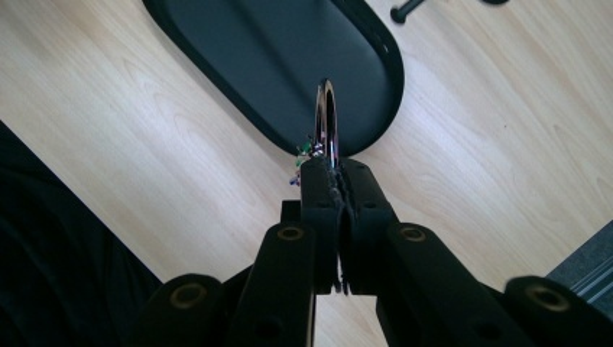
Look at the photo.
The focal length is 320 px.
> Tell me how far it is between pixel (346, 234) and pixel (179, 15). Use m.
0.325 meters.
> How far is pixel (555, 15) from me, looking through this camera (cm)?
31.9 centimeters.
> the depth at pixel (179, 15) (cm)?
31.8 centimeters.
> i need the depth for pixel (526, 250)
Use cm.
34.1 centimeters.
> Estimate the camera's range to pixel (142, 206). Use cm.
33.7 centimeters.
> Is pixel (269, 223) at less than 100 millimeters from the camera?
No.
